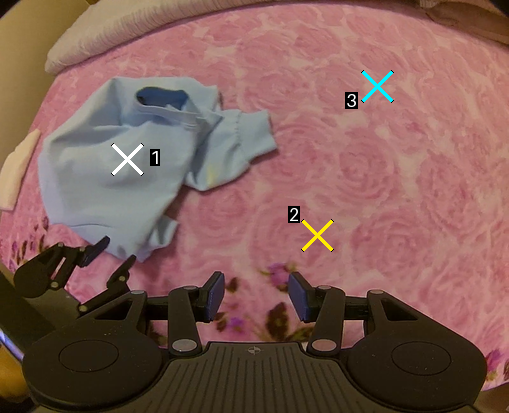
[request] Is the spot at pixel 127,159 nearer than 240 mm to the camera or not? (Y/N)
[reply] N.
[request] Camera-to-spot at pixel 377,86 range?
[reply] Around 327 mm.
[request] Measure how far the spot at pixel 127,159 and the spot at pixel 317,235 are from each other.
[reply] Around 301 mm.
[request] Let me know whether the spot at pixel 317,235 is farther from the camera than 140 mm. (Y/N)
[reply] Y.
